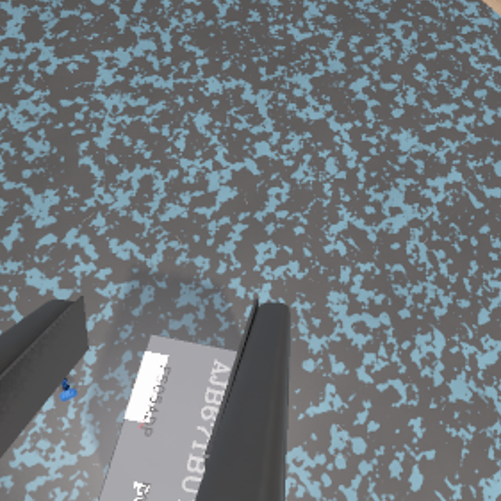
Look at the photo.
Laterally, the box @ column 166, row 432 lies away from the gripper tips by 0.062 m to the left.
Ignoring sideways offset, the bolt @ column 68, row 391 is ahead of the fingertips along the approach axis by 0.213 m.
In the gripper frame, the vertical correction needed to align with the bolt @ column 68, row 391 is 0.157 m down.
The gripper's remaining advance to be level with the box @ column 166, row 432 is 0.173 m.
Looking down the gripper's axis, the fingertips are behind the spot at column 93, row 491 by 0.186 m.
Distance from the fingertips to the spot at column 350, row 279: 0.312 m.
